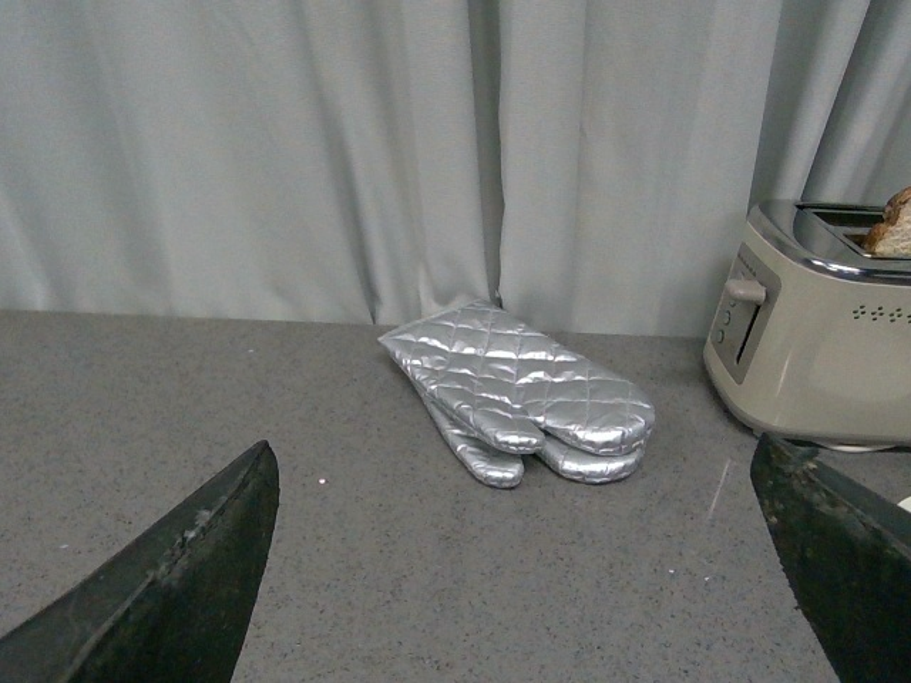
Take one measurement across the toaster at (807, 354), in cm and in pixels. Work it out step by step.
Real span ≈ 22.4 cm
Opposite edges: (807, 204), (807, 438)
Apparent span = 438 − 204 = 234 px
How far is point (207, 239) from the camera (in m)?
0.652
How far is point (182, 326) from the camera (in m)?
0.684
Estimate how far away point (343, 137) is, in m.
0.590
